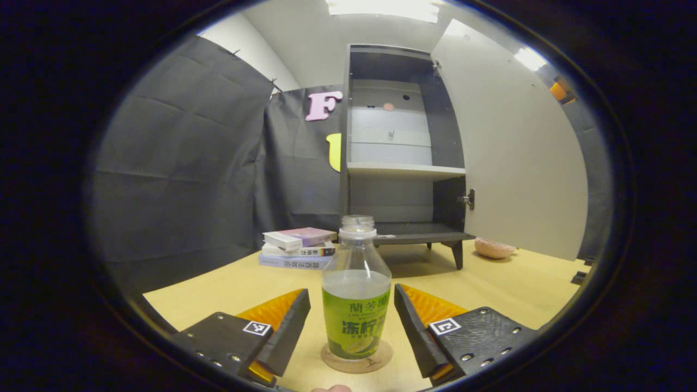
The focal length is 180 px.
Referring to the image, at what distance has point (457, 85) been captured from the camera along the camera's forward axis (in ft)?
1.060

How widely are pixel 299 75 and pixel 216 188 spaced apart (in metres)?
2.171

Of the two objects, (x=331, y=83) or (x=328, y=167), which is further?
(x=331, y=83)

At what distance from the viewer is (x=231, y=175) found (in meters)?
0.742

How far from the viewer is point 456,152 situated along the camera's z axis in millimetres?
426

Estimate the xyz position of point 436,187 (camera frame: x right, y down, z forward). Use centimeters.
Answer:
(33.5, -4.6, 58.7)

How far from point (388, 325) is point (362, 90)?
2.952ft

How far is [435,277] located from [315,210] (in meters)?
0.673

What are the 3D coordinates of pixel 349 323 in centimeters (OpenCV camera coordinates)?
(0.1, 11.3, 10.2)

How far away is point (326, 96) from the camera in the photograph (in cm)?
100.3

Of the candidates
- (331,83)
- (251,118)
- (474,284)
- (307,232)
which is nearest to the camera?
(474,284)

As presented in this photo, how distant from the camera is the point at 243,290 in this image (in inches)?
10.71

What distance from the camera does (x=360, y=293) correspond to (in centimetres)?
10.5

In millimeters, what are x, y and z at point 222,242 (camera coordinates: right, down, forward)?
(-608, 247, 649)

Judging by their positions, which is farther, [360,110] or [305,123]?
[305,123]

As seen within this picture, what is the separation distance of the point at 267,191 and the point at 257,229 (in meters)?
0.251

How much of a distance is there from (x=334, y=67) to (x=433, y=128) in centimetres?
200.3

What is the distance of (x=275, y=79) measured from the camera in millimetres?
984

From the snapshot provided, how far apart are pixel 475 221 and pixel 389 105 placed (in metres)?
0.611

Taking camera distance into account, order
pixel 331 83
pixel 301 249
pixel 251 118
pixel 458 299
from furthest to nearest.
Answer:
pixel 331 83, pixel 251 118, pixel 301 249, pixel 458 299

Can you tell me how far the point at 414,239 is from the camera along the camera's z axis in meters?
0.381

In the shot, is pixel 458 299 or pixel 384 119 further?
pixel 384 119

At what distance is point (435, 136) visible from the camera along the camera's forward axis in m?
0.567
